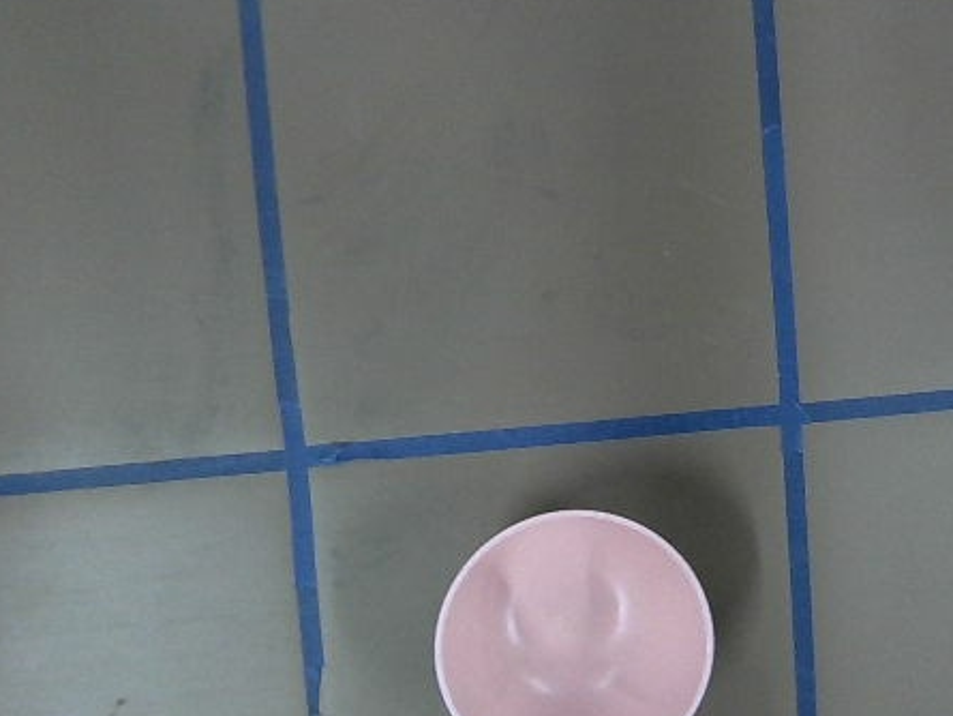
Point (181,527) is 0.0 cm above the work surface.
